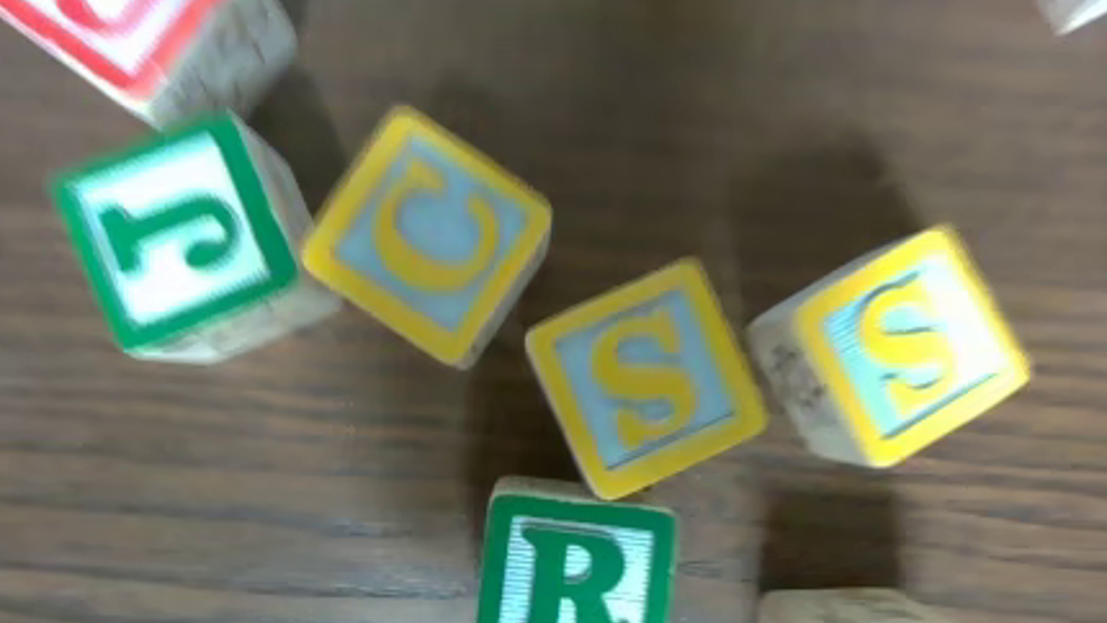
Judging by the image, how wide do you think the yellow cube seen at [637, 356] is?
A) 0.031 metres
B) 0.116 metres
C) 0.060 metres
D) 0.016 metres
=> A)
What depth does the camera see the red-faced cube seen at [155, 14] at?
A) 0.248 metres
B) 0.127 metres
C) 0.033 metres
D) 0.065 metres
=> B)
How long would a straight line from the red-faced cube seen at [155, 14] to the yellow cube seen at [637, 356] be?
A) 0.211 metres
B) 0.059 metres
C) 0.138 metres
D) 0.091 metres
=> D)
